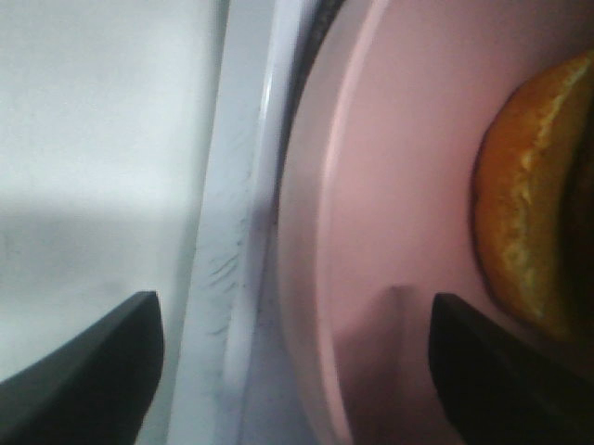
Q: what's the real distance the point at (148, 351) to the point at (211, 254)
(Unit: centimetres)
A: 4.1 cm
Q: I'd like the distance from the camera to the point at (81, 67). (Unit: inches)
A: 5.7 in
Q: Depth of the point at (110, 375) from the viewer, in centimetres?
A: 8.8 cm
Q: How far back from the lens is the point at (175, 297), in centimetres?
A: 17.1 cm
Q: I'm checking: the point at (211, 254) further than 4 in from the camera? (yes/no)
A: Yes
